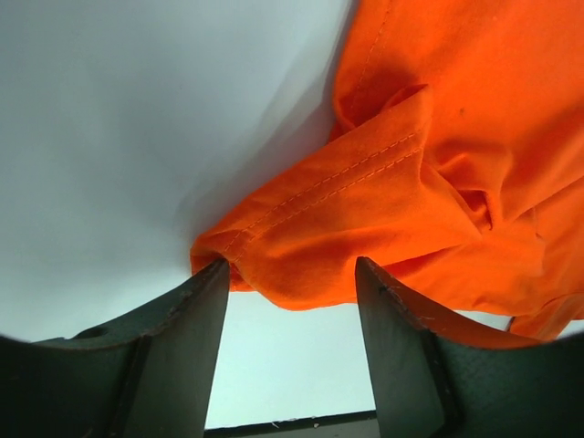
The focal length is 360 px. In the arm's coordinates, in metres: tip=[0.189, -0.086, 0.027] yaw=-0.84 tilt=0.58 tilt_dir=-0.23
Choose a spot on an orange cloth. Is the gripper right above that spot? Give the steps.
Orange cloth: at (499, 201)
Where the gripper would land: (287, 260)
Gap right in the picture ≈ 0.126 m
Gap up in the picture ≈ 0.000 m
Picture right, in the arm's axes = (cos(yaw), sin(yaw)) = (cos(-0.84), sin(-0.84)) = (0.667, -0.745)
Picture up, in the arm's axes = (-sin(yaw), cos(yaw)) = (0.745, 0.667)
Move = gap right · picture right + gap up · picture up = 0.126 · (0.667, -0.745) + 0.000 · (0.745, 0.667) = (0.084, -0.094) m
New position = tip + move = (0.189, -0.086) + (0.084, -0.094) = (0.273, -0.180) m
Length of the move = √(0.084² + (-0.094)²) = 0.126 m
Lined up (within 0.02 m)? 0.126 ≥ 0.02, so no
